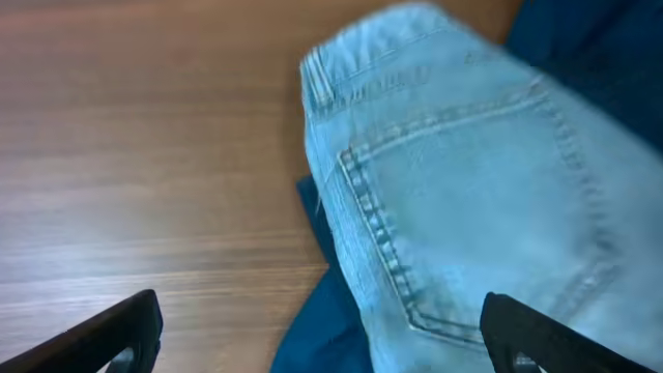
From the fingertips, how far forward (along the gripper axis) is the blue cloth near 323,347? 0.075 m
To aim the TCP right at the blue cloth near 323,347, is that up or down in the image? down
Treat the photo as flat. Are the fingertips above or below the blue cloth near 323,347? above
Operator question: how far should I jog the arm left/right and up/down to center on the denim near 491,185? right: 0.082 m / up: 0.000 m
